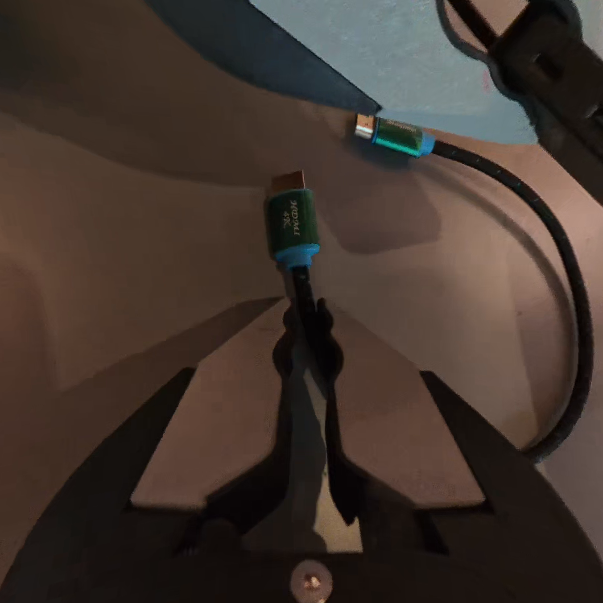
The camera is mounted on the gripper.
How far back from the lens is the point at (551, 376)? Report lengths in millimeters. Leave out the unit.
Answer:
188
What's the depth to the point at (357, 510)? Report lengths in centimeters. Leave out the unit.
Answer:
7.0
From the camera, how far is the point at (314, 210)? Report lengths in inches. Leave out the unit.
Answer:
6.2
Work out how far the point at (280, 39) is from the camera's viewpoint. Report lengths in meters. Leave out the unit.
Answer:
0.087
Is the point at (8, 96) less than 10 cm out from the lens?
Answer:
no
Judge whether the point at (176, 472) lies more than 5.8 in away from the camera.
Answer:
no
